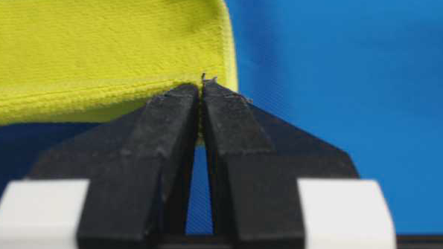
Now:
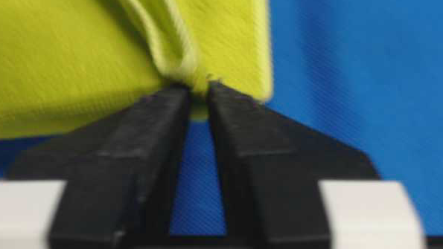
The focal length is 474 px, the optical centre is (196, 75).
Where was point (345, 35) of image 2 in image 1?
hidden
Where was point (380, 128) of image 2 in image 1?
out of view
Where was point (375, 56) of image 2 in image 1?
hidden
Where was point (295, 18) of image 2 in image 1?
hidden
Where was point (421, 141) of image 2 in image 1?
out of view
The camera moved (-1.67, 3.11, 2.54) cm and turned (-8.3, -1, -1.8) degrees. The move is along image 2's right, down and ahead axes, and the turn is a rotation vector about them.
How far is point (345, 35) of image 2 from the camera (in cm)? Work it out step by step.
In image 1: hidden, so can't triangulate
Depth ≈ 17.0 cm
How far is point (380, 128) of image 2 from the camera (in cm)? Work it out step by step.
In image 1: out of view, so can't triangulate
Depth ≈ 16.4 cm
